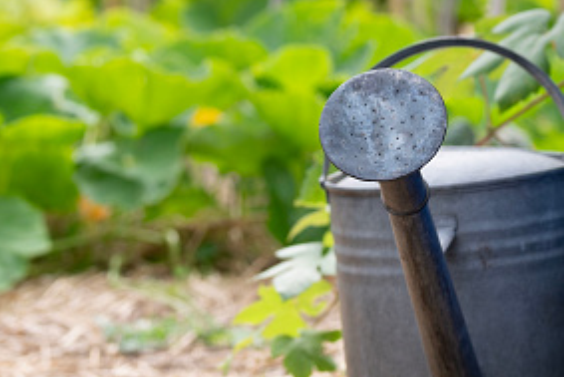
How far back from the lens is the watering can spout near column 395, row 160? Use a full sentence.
The z-distance from the camera to the watering can spout near column 395, row 160 is 1.43 m.

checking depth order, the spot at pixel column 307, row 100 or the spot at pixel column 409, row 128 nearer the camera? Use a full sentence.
Of the spot at pixel column 307, row 100 and the spot at pixel column 409, row 128, the lower depth value goes to the spot at pixel column 409, row 128.

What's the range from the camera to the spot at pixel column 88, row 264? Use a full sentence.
Measured from the camera, the spot at pixel column 88, row 264 is 2.57 m away.

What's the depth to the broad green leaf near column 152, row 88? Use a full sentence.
The camera's distance to the broad green leaf near column 152, row 88 comes out to 2.35 m.

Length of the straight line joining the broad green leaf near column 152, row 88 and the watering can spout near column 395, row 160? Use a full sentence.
The actual distance between the broad green leaf near column 152, row 88 and the watering can spout near column 395, row 160 is close to 0.96 m.

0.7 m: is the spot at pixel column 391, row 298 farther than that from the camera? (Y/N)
Y

